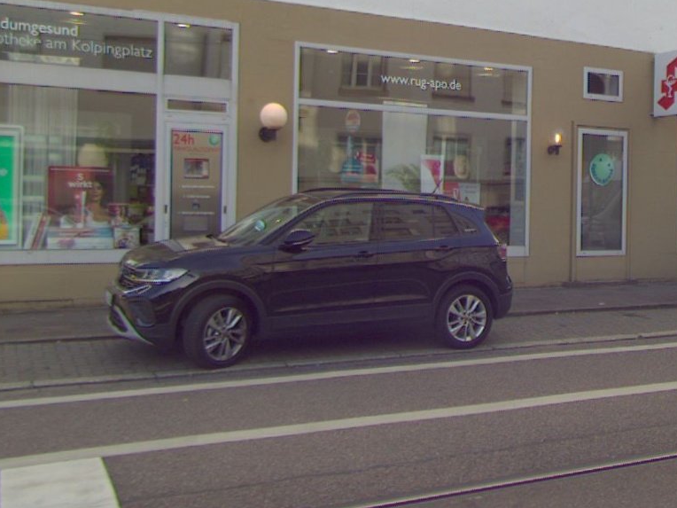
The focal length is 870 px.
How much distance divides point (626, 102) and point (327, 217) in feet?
22.7

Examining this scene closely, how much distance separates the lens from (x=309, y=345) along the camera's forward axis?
904cm

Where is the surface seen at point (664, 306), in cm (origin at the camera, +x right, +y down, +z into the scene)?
(443, 71, 1142)

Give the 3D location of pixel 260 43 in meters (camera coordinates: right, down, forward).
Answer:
(-1.02, -2.73, 12.05)

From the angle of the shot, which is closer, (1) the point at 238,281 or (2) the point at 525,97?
(1) the point at 238,281

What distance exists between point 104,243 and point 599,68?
8.77 meters

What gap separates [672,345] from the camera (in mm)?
8638

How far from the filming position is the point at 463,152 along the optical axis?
14.0 meters

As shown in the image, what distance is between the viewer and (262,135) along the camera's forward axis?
1215 cm

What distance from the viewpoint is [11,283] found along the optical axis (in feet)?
36.9

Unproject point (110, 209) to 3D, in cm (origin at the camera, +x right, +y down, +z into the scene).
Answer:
(-284, -56, 1188)

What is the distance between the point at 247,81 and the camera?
1203 centimetres

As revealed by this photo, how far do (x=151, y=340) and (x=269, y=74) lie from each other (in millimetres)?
4495

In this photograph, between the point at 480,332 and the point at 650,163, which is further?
the point at 650,163

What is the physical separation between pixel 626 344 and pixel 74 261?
6748mm

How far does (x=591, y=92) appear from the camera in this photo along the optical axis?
14054mm

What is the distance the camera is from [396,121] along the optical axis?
529 inches

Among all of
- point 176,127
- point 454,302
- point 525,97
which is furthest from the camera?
point 525,97

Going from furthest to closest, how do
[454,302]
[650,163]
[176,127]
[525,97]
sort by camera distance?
1. [650,163]
2. [525,97]
3. [176,127]
4. [454,302]

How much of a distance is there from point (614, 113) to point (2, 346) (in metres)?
9.86

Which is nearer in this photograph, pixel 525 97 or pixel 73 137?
pixel 73 137

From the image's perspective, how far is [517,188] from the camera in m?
13.9

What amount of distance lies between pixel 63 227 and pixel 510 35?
22.8 ft
